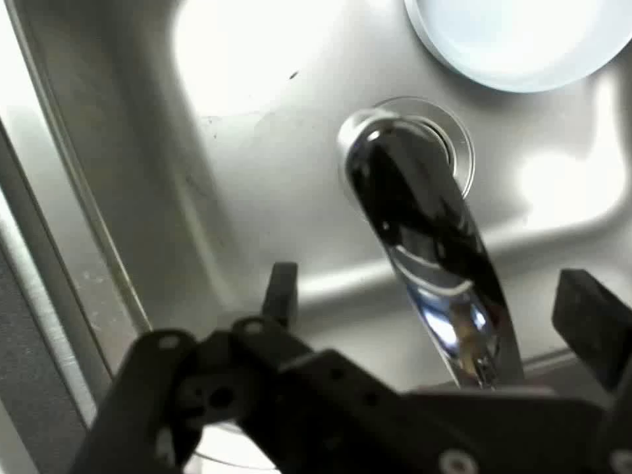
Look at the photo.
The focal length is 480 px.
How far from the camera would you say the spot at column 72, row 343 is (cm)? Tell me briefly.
The camera is separated from the spot at column 72, row 343 by 27.0cm.
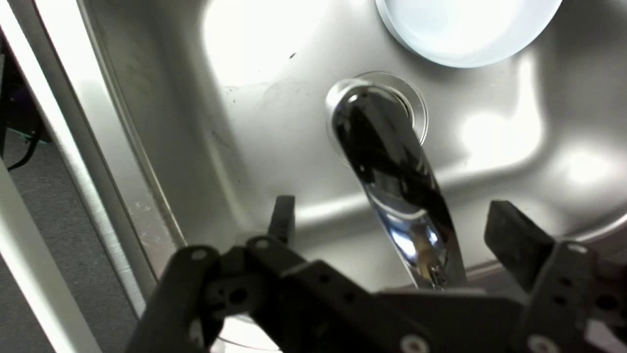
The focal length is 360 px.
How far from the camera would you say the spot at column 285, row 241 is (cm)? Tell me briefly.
The camera is separated from the spot at column 285, row 241 by 12.7cm.
